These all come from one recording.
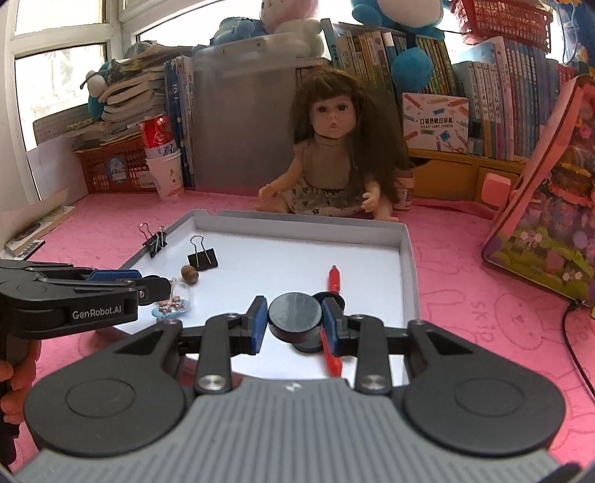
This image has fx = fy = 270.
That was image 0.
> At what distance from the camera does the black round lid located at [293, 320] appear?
13.3cm
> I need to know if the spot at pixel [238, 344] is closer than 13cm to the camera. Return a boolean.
true
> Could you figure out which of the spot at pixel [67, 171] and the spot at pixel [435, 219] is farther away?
the spot at pixel [67, 171]
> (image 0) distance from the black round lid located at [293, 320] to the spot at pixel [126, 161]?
65.9cm
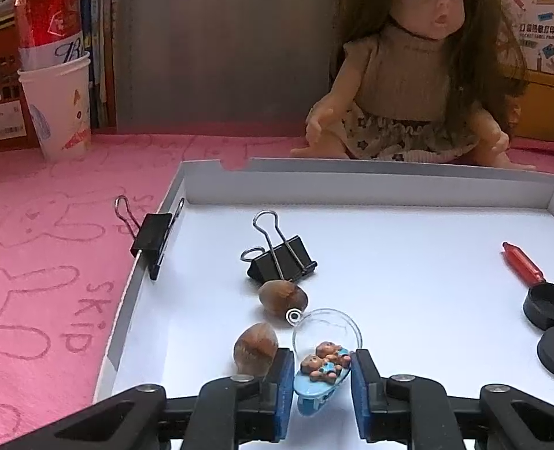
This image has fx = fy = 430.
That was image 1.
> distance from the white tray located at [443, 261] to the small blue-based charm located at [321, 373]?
13.7cm
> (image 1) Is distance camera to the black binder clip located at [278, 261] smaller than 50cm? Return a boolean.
true
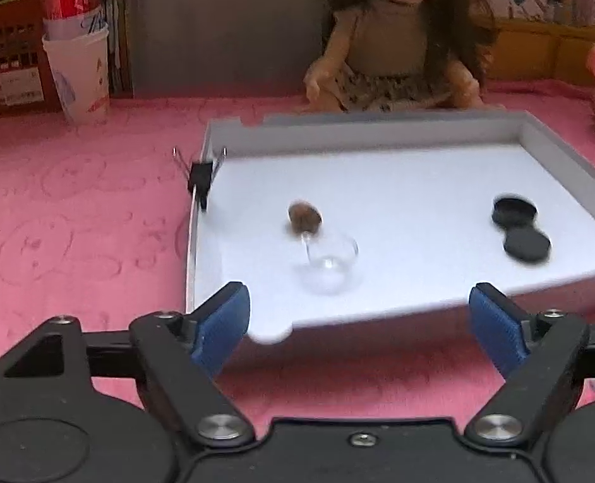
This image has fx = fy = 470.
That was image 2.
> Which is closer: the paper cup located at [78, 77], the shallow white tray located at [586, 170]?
the shallow white tray
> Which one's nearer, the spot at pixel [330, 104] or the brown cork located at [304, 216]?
the brown cork located at [304, 216]
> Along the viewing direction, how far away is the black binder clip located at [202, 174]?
30.8cm
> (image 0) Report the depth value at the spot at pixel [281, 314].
13.5cm
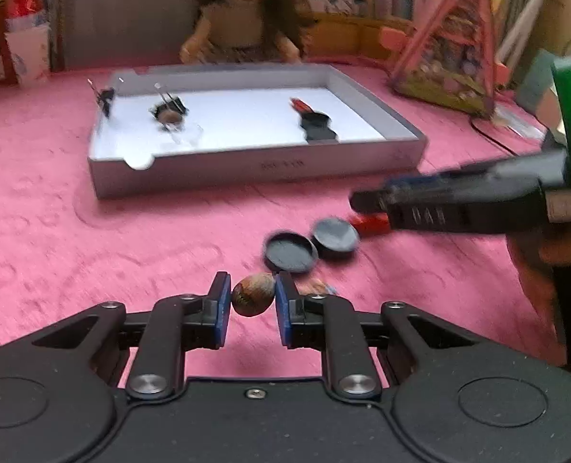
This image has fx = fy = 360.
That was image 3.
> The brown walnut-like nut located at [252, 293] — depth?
14.9cm
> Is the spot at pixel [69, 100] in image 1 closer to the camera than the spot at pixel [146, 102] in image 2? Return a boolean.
true
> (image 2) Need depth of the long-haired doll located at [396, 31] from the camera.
43.6cm
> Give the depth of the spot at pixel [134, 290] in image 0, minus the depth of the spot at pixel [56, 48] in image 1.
-19.2cm
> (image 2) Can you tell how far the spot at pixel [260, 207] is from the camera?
33.4cm
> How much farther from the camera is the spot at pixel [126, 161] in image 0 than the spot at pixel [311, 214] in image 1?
29.3cm
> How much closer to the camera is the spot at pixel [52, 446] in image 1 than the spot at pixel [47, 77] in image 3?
36.7cm
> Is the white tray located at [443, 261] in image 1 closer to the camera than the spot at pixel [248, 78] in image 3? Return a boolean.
true
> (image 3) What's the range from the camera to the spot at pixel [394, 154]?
31.1cm
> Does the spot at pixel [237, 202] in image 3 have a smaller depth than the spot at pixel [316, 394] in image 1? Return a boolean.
false
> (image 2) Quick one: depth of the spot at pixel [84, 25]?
40.1cm
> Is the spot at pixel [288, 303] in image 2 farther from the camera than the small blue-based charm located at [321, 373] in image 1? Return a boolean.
true
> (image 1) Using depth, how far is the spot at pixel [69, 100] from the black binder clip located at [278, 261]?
28.1cm
